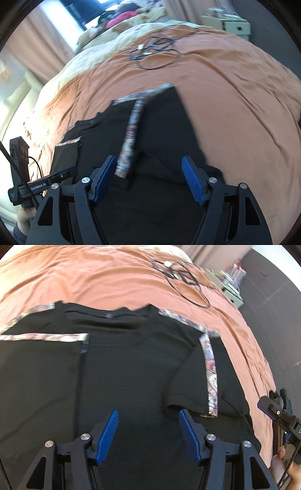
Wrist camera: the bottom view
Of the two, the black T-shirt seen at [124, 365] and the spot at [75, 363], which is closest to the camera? spot at [75, 363]
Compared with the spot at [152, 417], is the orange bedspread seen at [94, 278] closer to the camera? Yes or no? No.
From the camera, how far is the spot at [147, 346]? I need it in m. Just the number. 0.196
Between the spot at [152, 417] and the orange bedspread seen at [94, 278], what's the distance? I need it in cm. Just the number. 32.0
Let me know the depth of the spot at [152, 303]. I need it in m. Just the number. 0.266
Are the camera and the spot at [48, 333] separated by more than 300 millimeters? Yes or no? No.
